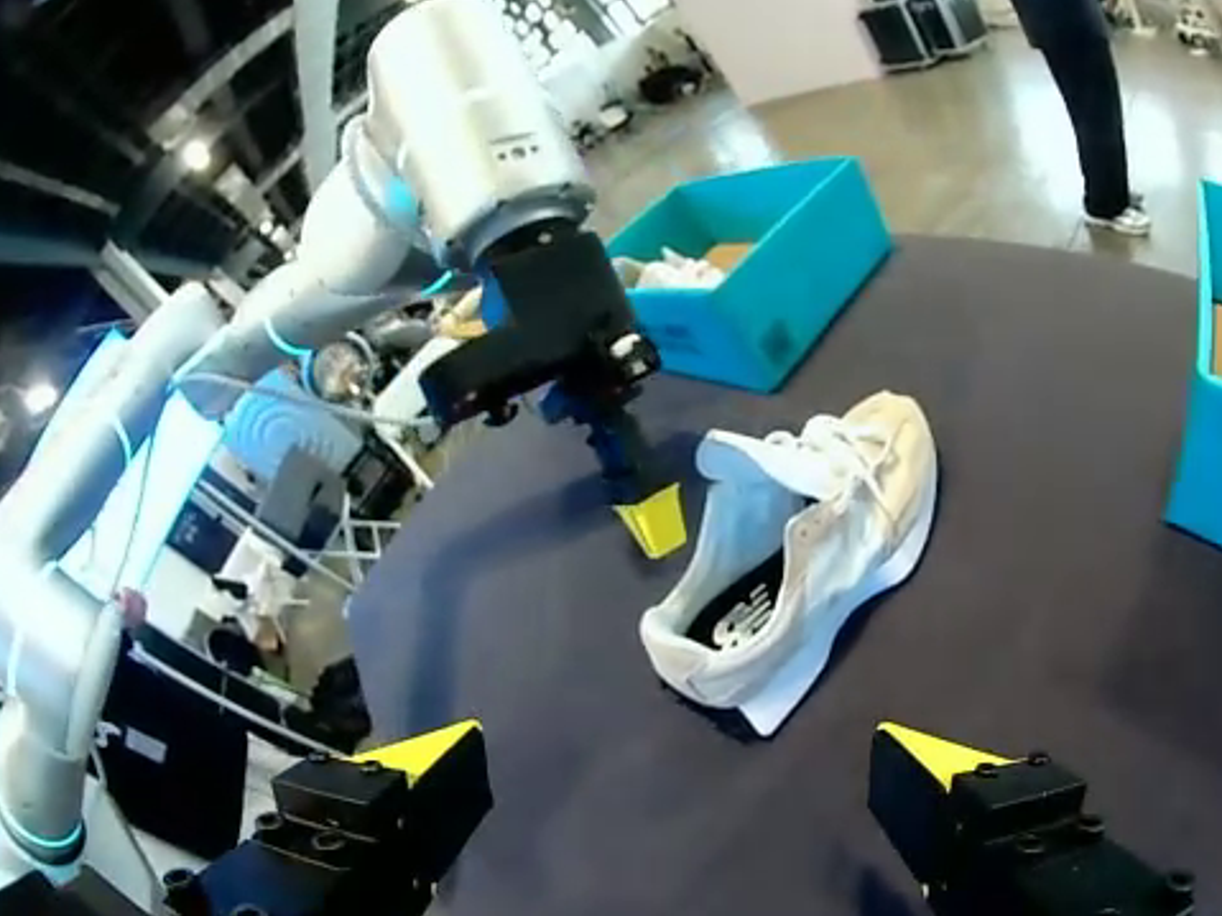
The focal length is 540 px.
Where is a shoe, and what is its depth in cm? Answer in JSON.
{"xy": [812, 552], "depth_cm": 31.8}
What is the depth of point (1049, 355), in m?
0.392
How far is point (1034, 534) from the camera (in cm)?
33.0
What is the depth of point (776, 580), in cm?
38.2
